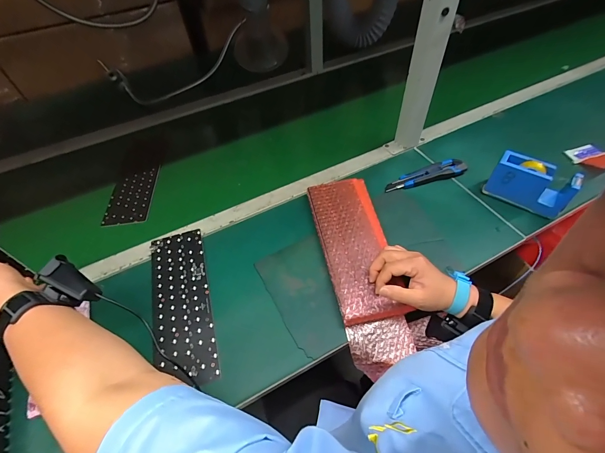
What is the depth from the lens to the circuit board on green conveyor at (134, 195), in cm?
67.7
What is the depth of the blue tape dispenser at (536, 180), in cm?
57.3
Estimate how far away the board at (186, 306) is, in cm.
50.7
